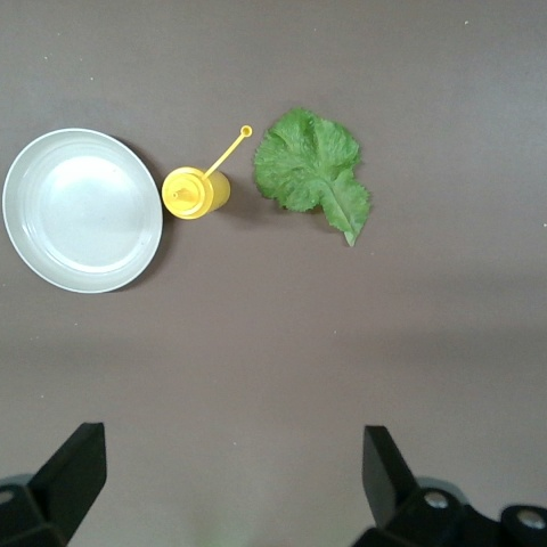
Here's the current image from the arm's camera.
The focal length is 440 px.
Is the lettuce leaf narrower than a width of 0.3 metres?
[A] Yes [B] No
A
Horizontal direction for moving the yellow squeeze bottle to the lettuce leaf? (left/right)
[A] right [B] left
A
